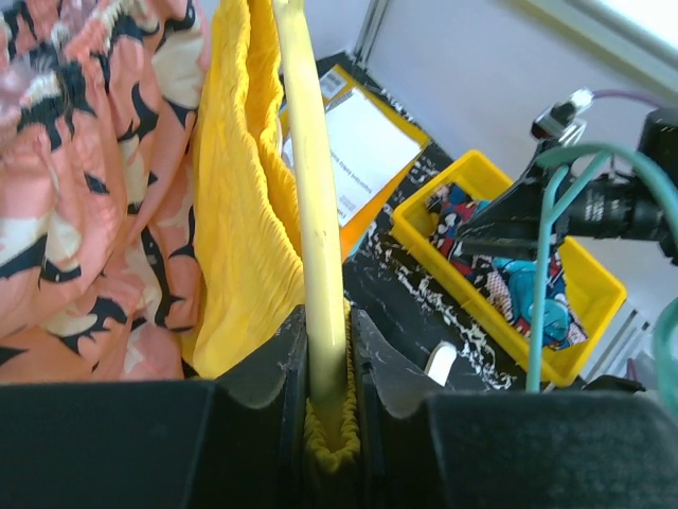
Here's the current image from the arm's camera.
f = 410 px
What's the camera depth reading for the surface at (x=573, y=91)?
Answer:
65.8 cm.
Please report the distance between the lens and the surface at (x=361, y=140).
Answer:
76.7 cm.
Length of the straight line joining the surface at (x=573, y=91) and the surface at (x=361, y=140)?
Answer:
35.7 cm.
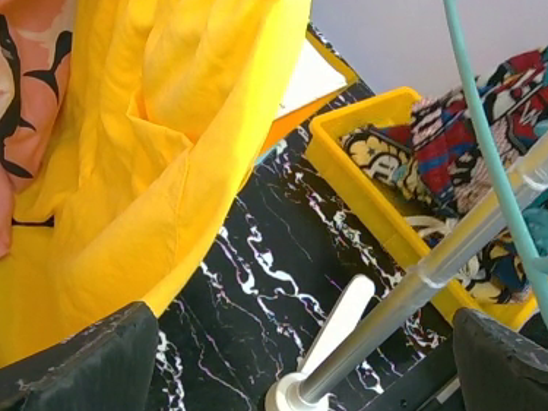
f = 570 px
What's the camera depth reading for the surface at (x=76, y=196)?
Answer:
47.2 cm.
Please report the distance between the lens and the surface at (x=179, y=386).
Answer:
53.0 cm.
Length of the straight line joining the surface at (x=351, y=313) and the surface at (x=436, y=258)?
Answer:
28.6 cm.
